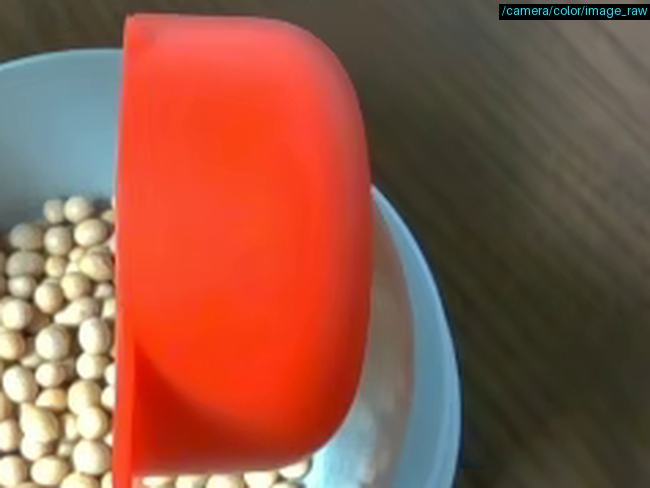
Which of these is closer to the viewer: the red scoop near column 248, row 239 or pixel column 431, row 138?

the red scoop near column 248, row 239

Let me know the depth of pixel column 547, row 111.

roughly 27cm

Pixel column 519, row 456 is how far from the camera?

roughly 23cm

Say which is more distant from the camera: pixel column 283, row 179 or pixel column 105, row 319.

pixel column 105, row 319

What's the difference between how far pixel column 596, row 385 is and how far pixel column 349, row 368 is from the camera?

roughly 14cm

